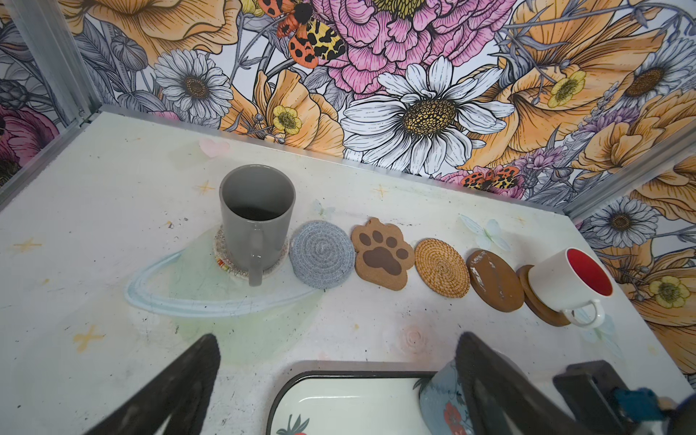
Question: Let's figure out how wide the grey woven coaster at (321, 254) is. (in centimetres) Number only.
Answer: 10.4

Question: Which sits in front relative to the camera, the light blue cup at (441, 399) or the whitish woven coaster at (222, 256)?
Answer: light blue cup

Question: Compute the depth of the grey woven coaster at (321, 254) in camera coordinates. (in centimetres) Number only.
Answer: 38.0

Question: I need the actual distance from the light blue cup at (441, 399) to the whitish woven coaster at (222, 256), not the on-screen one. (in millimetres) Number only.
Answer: 304

